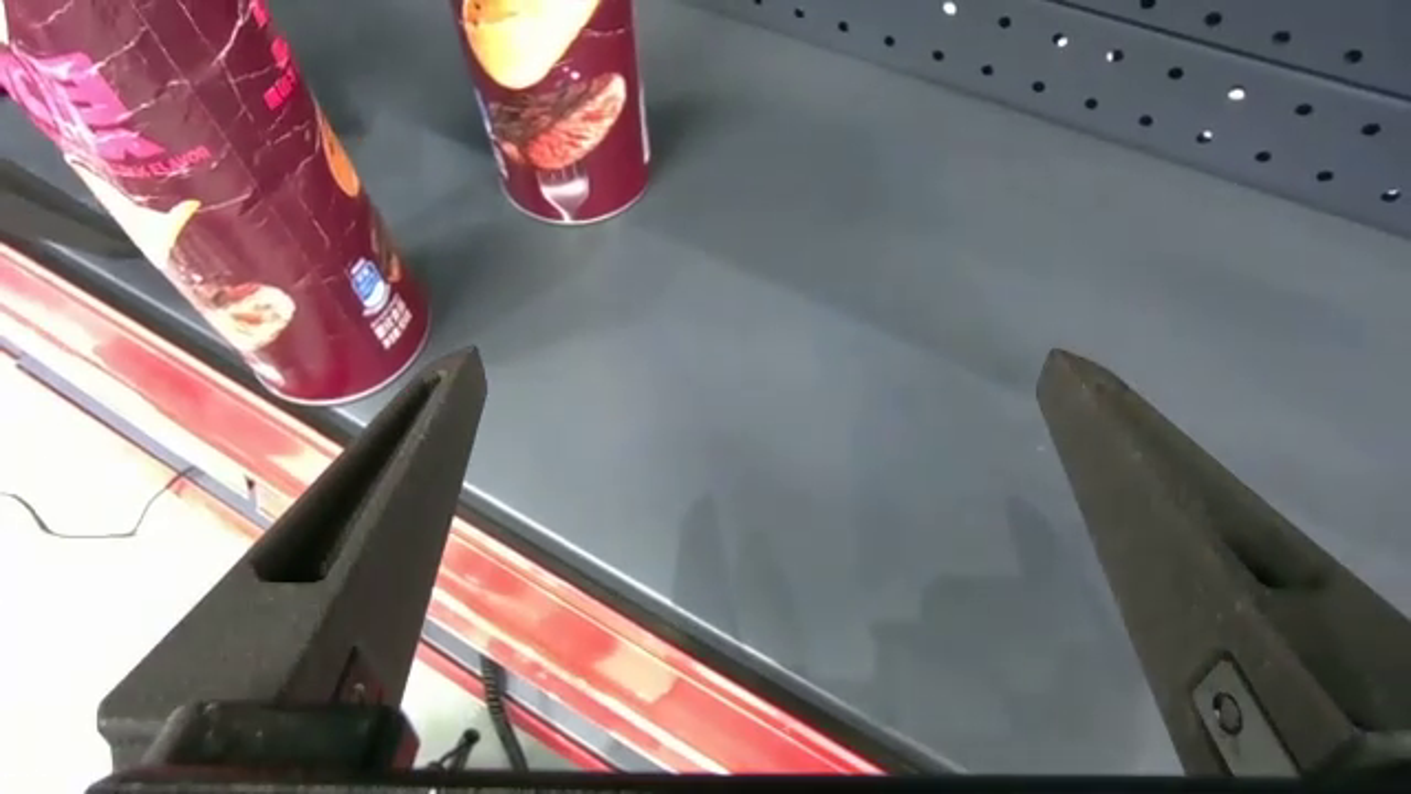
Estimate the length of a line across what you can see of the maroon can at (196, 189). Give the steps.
Physical size ≈ 5.9 cm
Edges: (134, 242), (310, 95)
Size in the image = √((310 − 134)² + (242 − 95)²) = 229 px
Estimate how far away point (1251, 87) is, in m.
0.286
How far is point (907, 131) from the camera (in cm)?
32.9
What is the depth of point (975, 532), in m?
0.222
